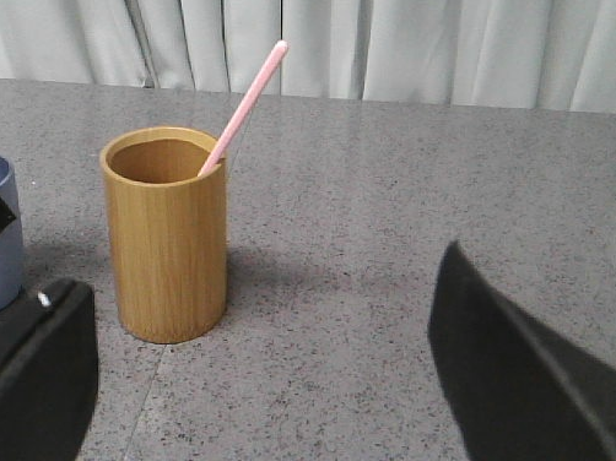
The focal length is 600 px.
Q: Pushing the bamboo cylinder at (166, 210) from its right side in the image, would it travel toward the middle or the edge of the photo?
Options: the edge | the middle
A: the edge
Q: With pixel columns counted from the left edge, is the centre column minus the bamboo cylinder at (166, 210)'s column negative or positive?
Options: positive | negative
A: positive
